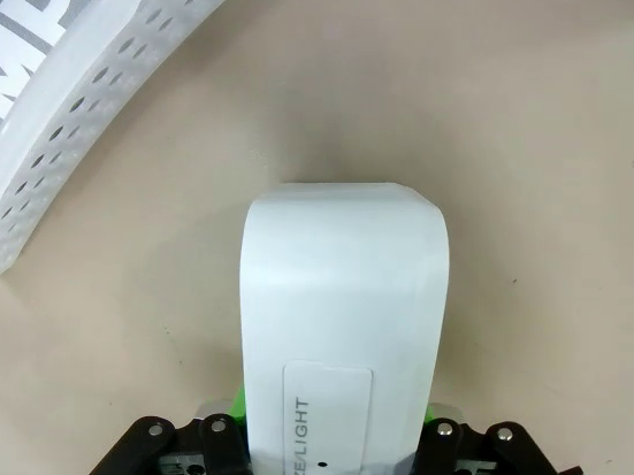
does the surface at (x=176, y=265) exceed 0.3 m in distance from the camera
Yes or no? no
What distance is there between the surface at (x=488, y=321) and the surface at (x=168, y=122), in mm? 161 mm
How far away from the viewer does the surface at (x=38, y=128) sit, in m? 0.082 m
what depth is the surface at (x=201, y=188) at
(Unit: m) 0.160 m
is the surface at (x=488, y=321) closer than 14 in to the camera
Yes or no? yes
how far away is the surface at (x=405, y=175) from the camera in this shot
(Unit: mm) 159 mm
